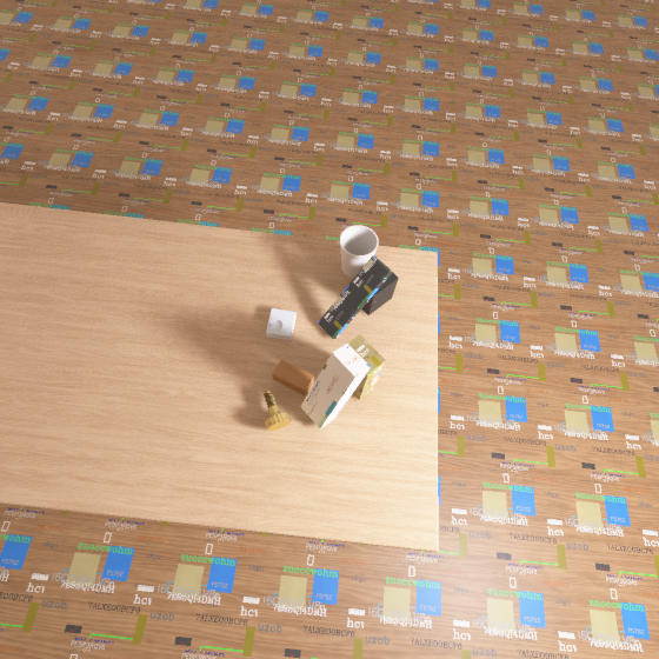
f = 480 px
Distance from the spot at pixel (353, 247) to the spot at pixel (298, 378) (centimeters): 34.7
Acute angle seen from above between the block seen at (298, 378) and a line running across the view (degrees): 27
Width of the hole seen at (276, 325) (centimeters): 2.7
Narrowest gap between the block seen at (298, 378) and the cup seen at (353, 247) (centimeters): 26.3
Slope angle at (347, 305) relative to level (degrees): 43
